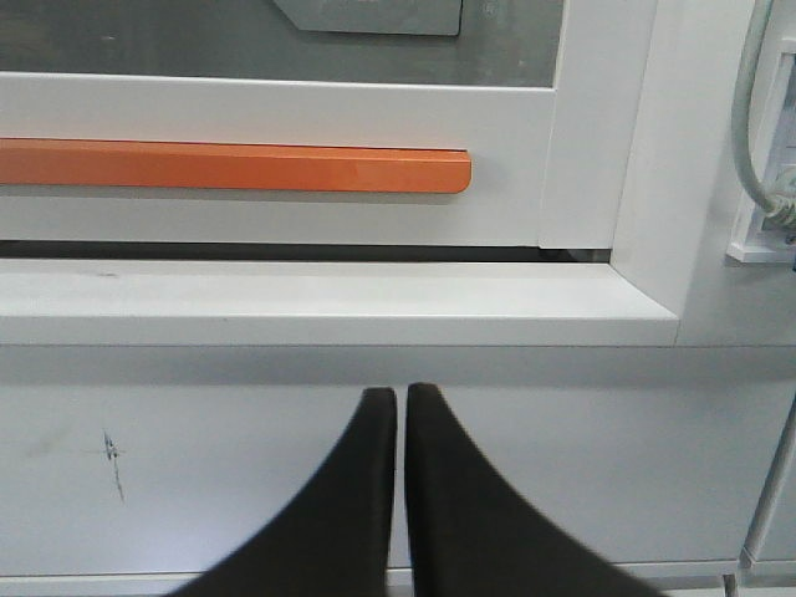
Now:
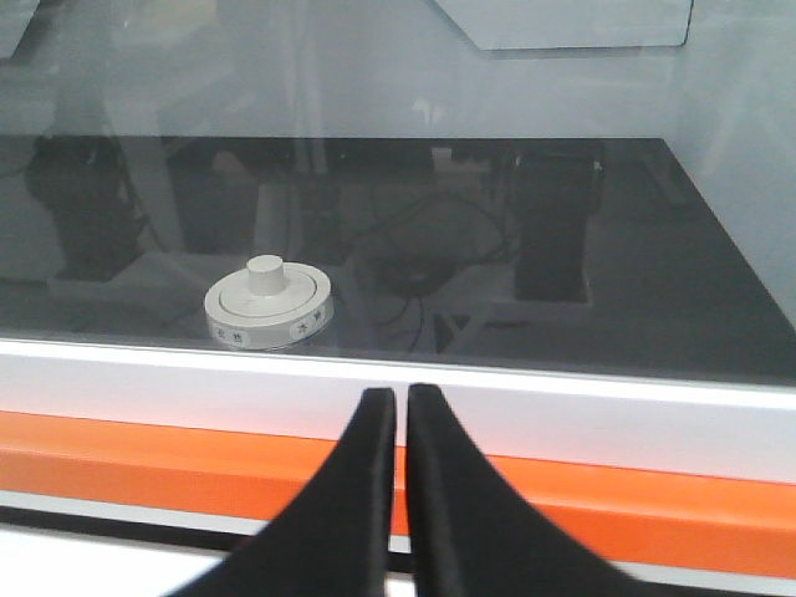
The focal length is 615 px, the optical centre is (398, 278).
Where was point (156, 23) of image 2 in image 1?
out of view
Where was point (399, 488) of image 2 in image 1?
[202, 149]
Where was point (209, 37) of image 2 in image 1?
out of view
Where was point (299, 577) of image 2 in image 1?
on the gripper
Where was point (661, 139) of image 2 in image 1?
hidden
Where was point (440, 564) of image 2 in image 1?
on the gripper
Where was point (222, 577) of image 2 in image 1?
on the gripper
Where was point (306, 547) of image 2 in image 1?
on the gripper
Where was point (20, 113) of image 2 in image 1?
out of view
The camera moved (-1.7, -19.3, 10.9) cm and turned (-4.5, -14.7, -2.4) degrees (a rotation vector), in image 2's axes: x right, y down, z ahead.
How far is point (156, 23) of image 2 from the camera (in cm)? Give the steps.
Same point in image 1: out of view, so can't triangulate
Depth by eye ≈ 94.4 cm
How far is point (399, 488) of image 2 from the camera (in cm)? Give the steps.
Same point in image 1: (202, 149)
Lens distortion: small
With the camera's turn undone = (202, 149) rotated by (4.5, 14.7, 2.4) degrees = (370, 100)
Disparity in y = 100 - 488 = -388 px
Pixels from centre = 100 - 278 = -178 px
Depth = (focal length × move down - pixels from centre × move ahead) / disparity = (615 × (-19.3) - (-178) × 10.9) / (-388) = (-11869.5 - (-1940.2)) / (-388) = -9929.3 / (-388) = 25.6 cm
